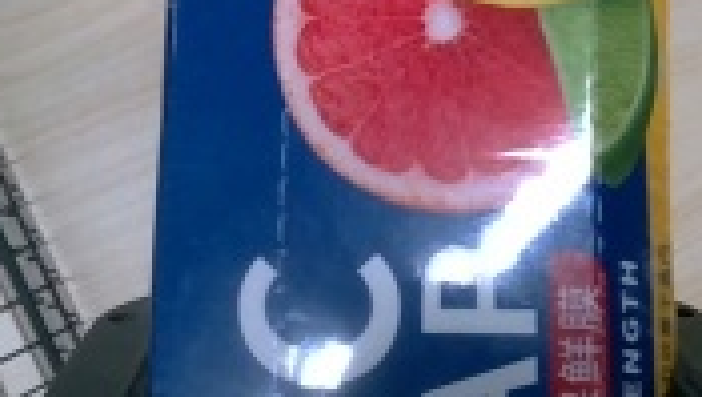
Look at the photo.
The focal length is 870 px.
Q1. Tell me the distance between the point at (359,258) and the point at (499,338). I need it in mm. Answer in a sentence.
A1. The direct distance between the point at (359,258) and the point at (499,338) works out to 13 mm.

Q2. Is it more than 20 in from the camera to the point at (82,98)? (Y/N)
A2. N.

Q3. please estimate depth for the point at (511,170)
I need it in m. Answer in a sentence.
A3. From the viewpoint of this photo, the point at (511,170) is 0.071 m away.

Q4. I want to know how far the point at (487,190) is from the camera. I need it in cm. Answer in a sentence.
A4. The estimated depth of the point at (487,190) from the camera is 7.1 cm.

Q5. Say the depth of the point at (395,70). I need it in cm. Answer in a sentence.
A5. The point at (395,70) sits 7.3 cm from the camera.

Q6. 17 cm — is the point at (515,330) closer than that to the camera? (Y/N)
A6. Y.

